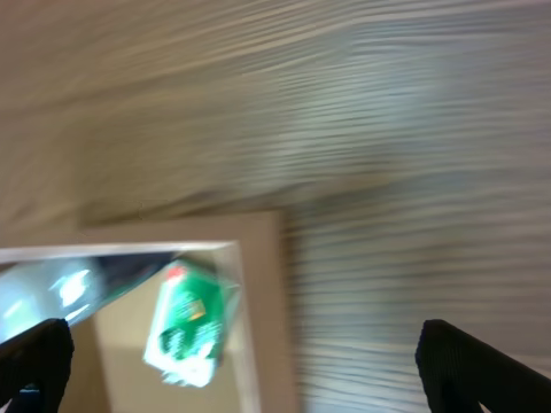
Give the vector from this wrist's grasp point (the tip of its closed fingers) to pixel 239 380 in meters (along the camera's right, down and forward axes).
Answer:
(-0.021, 0.109, 0.210)

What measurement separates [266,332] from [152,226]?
0.127 meters

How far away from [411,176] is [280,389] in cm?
19.1

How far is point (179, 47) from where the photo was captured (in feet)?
0.910

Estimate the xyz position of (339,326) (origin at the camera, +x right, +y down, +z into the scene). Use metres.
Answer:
(0.046, 0.089, 0.280)

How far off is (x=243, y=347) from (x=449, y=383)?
236 mm

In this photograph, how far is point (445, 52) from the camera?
24.1 cm

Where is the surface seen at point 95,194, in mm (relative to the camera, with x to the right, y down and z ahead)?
(-158, -11, 312)

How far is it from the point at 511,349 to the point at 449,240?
81 millimetres

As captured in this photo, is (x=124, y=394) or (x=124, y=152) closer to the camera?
(x=124, y=152)

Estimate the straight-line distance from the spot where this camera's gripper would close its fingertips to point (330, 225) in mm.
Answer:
185

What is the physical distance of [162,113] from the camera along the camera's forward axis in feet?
0.945

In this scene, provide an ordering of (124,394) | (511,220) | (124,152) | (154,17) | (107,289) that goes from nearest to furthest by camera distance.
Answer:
(107,289) < (511,220) < (154,17) < (124,152) < (124,394)

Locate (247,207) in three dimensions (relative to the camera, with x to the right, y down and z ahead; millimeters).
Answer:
(-22, 0, 283)

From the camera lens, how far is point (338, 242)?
0.272 m

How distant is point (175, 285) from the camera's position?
274mm

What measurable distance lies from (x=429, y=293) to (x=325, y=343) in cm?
8.3

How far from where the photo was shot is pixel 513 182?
0.799 ft

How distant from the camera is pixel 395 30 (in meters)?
0.245

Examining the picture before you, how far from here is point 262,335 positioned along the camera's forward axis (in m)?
0.295

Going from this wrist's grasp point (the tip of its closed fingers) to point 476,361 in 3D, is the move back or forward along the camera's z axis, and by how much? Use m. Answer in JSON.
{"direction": "back", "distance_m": 0.019}

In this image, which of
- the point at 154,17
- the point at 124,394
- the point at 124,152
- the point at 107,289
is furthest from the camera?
the point at 124,394

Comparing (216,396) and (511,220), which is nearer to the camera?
(511,220)

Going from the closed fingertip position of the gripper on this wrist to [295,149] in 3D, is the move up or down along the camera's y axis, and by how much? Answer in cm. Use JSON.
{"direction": "up", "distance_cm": 7.5}

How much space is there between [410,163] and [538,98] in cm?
7.9

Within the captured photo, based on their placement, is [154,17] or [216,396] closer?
[154,17]

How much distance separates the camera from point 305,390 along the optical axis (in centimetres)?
29.4
